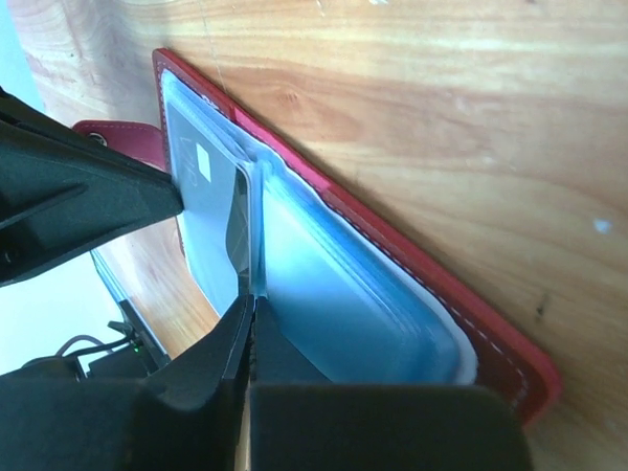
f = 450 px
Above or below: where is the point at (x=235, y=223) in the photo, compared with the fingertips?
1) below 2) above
2) above

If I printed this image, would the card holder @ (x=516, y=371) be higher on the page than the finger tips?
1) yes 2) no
2) no

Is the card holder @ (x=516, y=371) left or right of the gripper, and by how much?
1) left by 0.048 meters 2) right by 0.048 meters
2) right by 0.048 meters

